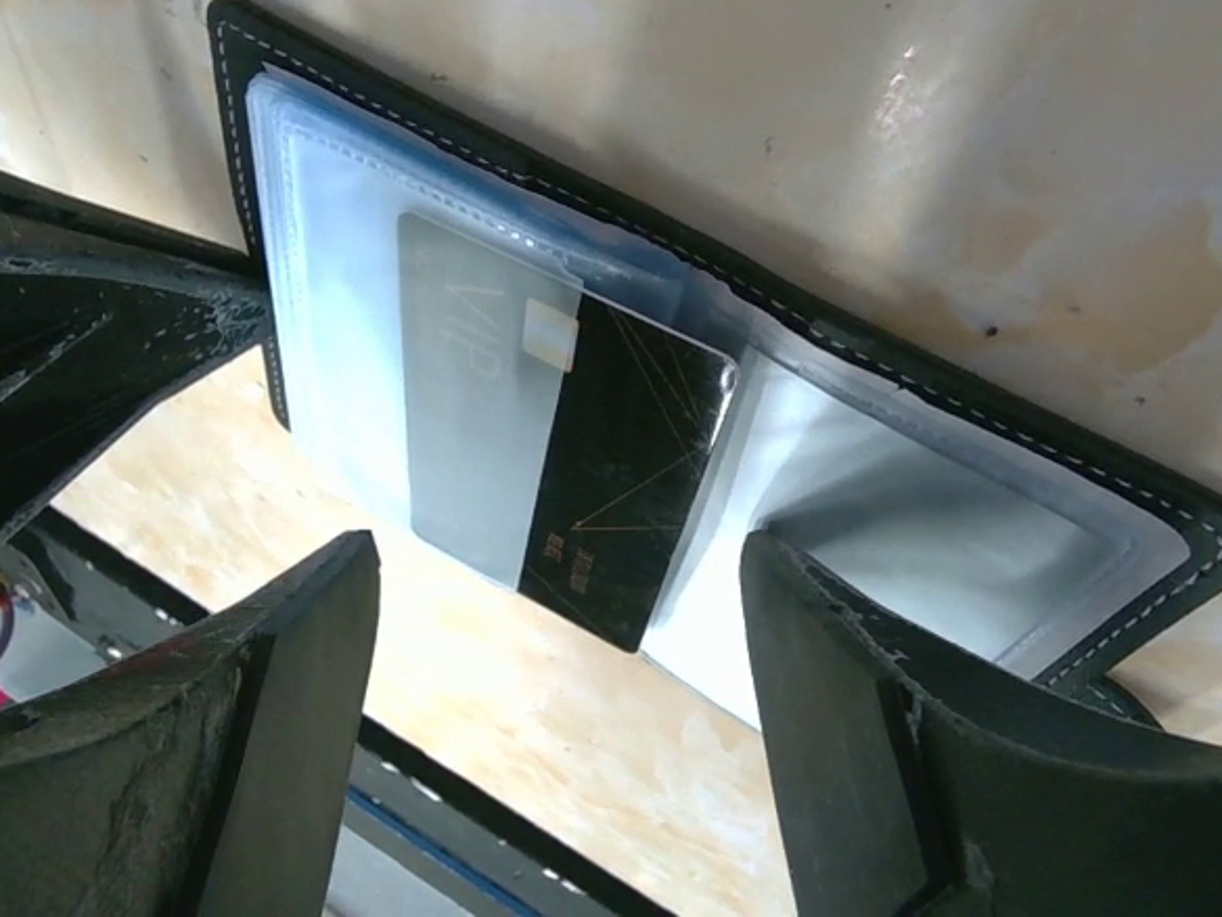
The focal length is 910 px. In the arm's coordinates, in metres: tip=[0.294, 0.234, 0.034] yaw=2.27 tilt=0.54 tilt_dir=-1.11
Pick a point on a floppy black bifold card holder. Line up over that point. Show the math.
Floppy black bifold card holder: at (260, 42)
Spot straight below the gripper: (588, 509)
Gap right in the image: about -0.058 m
Gap up in the image: about 0.067 m
Image right, in the arm's axes = (cos(yaw), sin(yaw)) = (cos(2.27), sin(2.27)) = (-0.644, 0.765)
Image up, in the arm's axes = (-sin(yaw), cos(yaw)) = (-0.765, -0.644)
Move = gap right * image right + gap up * image up = -0.058 * (-0.644, 0.765) + 0.067 * (-0.765, -0.644) = (-0.014, -0.088) m
Target = tip + move = (0.294, 0.234) + (-0.014, -0.088) = (0.280, 0.146) m
Distance to move = sqrt((-0.014)^2 + (-0.088)^2) = 0.089 m
Lined up before the move (within 0.02 m)? 0.089 >= 0.02, so no
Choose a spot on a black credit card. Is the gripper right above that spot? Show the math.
Black credit card: at (568, 398)
Spot straight below the gripper: (588, 509)
Gap right in the image: about -0.003 m
Gap up in the image: about 0.024 m
Image right, in the arm's axes = (cos(yaw), sin(yaw)) = (cos(2.27), sin(2.27)) = (-0.644, 0.765)
Image up, in the arm's axes = (-sin(yaw), cos(yaw)) = (-0.765, -0.644)
Move = gap right * image right + gap up * image up = -0.003 * (-0.644, 0.765) + 0.024 * (-0.765, -0.644) = (-0.016, -0.018) m
Target = tip + move = (0.294, 0.234) + (-0.016, -0.018) = (0.278, 0.216) m
Distance to move = sqrt((-0.016)^2 + (-0.018)^2) = 0.024 m
Lined up (within 0.02 m)? 0.024 >= 0.02, so no
